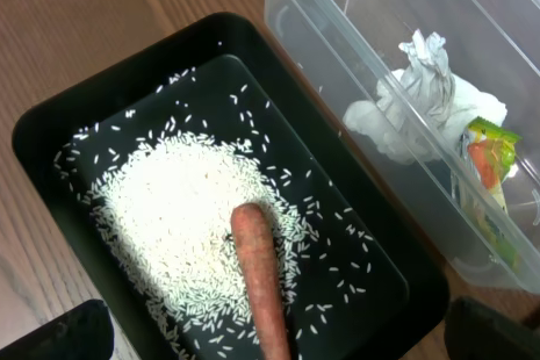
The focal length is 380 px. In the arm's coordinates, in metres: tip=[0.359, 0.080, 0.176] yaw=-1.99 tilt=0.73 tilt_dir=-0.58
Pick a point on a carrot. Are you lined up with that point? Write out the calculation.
Carrot: at (251, 229)
Where the gripper would land if lowered vertically: (236, 298)
Error right in the picture ≈ 0.007 m
Error up in the picture ≈ 0.046 m
Picture right, in the arm's axes = (cos(yaw), sin(yaw)) = (cos(-1.99), sin(-1.99)) = (-0.407, -0.913)
Picture up, in the arm's axes = (-sin(yaw), cos(yaw)) = (0.913, -0.407)
Move = error right × picture right + error up × picture up = 0.007 × (-0.407, -0.913) + 0.046 × (0.913, -0.407) = (0.039, -0.025) m
New position = tip + move = (0.359, 0.080) + (0.039, -0.025) = (0.398, 0.055) m
Distance to move = √(0.039² + (-0.025)²) = 0.046 m
Lined up (within 0.02 m)? 0.046 ≥ 0.02, so no
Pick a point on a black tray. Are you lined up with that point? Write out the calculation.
Black tray: at (378, 324)
Where the gripper would land if lowered vertically: (236, 298)
Error right in the picture ≈ 0.103 m
Error up in the picture ≈ -0.018 m
Picture right, in the arm's axes = (cos(yaw), sin(yaw)) = (cos(-1.99), sin(-1.99)) = (-0.407, -0.913)
Picture up, in the arm's axes = (-sin(yaw), cos(yaw)) = (0.913, -0.407)
Move = error right × picture right + error up × picture up = 0.103 × (-0.407, -0.913) + (-0.018) × (0.913, -0.407) = (-0.058, -0.087) m
New position = tip + move = (0.359, 0.080) + (-0.058, -0.087) = (0.301, -0.007) m
Distance to move = √((-0.058)² + (-0.087)²) = 0.105 m
Lined up (within 0.02 m)? 0.105 ≥ 0.02, so no
